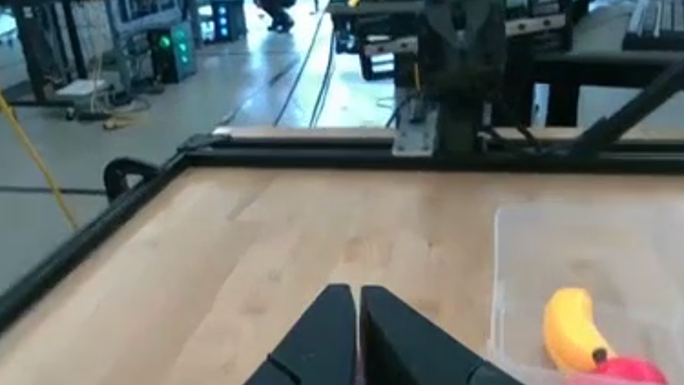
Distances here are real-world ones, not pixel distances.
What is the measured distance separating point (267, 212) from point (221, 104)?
149.77 inches

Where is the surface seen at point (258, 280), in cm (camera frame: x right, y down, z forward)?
(-7.6, 7.9, 52.4)

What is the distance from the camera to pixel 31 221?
268.7 centimetres

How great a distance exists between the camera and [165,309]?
48.5 centimetres

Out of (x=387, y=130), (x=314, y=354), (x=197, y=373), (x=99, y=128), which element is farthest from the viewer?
(x=99, y=128)

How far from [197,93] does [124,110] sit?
59.7cm

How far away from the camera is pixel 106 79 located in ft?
15.470

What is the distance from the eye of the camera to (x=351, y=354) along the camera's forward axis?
0.255ft

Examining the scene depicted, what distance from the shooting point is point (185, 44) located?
5071 millimetres

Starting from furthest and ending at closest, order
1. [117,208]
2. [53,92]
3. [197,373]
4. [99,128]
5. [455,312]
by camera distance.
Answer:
[53,92] → [99,128] → [117,208] → [455,312] → [197,373]

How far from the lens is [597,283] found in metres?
0.496

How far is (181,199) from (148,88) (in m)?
4.509

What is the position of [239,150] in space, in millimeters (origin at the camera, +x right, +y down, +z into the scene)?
(-141, -57, 807)

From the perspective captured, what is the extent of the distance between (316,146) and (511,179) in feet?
0.838

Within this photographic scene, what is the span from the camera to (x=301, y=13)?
216.40 inches

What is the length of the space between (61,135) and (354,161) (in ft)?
11.941

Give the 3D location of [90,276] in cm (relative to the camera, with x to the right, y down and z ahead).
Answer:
(-23.8, 7.9, 54.1)

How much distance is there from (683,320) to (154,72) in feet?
16.768

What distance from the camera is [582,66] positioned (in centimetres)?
102.4

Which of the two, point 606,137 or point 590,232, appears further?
point 606,137

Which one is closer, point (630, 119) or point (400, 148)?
point (630, 119)

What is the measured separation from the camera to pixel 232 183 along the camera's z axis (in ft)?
2.428

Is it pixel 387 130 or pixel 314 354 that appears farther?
pixel 387 130
